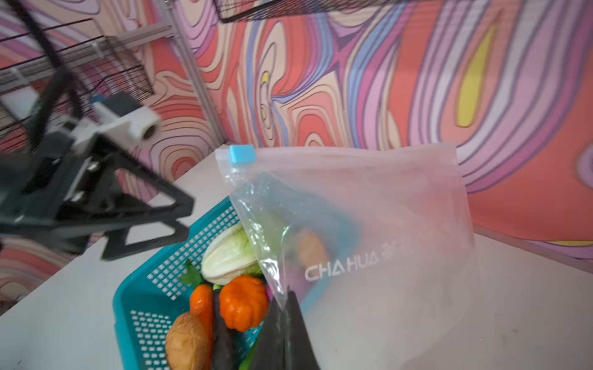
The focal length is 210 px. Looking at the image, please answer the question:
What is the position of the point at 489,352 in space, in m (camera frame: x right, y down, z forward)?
(0.281, 0.216, 0.283)

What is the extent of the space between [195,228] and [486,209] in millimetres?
569

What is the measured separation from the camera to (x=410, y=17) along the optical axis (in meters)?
0.320

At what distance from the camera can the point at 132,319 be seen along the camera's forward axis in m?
0.312

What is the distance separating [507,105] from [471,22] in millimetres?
126

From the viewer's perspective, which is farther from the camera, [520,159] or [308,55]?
[308,55]

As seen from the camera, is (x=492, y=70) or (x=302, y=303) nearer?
(x=302, y=303)

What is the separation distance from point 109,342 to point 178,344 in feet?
0.724

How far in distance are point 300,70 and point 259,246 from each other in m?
0.471

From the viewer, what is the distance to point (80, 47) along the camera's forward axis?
48.5 cm

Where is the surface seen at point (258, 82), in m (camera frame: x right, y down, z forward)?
(-0.074, -0.272, 0.590)

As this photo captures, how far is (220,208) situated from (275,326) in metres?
0.383

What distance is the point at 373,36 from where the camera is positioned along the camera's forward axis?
36.3 cm

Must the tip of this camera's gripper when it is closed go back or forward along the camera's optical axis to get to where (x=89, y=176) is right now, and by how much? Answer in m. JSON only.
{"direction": "forward", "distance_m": 0.047}

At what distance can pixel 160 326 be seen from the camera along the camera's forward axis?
13.70 inches

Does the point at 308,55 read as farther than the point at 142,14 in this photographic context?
No

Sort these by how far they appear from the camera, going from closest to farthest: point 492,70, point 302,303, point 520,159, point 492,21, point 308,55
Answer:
point 302,303, point 492,21, point 492,70, point 520,159, point 308,55

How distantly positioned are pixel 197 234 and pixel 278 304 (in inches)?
14.78

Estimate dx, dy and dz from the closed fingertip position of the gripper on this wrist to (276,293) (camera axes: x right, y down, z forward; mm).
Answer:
(-2, -7, -6)

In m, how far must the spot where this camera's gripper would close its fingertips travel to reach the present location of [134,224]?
0.120

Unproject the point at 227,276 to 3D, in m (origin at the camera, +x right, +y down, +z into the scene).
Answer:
(-0.100, 0.152, 0.368)

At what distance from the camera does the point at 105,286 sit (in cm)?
47.5

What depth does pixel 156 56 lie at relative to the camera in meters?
0.625

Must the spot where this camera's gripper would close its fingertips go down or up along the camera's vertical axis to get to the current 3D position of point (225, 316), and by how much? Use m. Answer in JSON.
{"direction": "down", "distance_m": 0.143}

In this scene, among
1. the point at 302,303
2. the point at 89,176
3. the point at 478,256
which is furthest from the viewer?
the point at 478,256

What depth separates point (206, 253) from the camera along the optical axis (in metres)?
0.395

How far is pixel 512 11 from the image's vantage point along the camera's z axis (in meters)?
0.259
